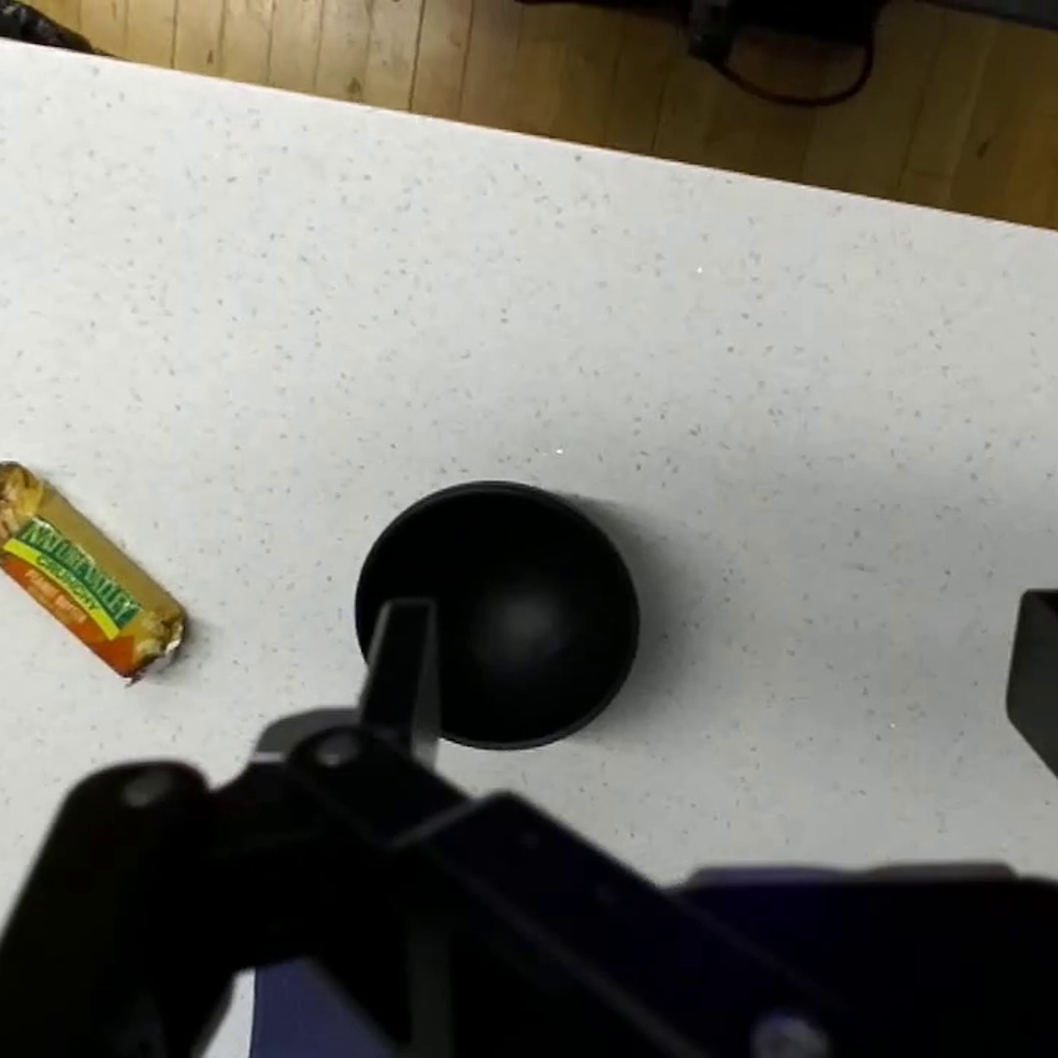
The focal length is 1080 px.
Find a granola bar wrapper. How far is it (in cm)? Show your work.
Location: (74, 570)
Endpoints: (41, 606), (102, 534)
Apparent size = √((102 - 41)² + (606 - 534)²) = 94 px
True size ≈ 4.3 cm
Depth = focal length · true size / apparent size = 1080 · 4.3 / 94 = 49.4 cm
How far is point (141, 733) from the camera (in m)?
0.555
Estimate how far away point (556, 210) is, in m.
0.458
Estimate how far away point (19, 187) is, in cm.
47.8
